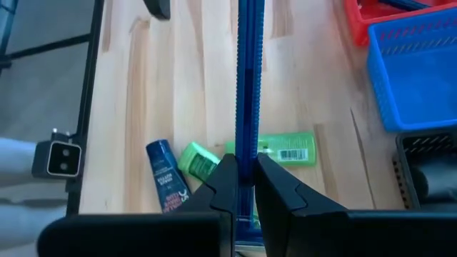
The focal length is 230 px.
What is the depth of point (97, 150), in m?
0.33
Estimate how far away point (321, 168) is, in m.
0.26
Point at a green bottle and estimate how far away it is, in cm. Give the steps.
Location: (289, 147)
Opposite edges: (286, 133), (287, 165)
Apparent size = √((287 - 286)² + (165 - 133)²) = 32 px
Real size ≈ 3.4 cm
Depth = focal length · real size / apparent size = 230 · 3.4 / 32 = 24.4 cm
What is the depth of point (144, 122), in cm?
32.9
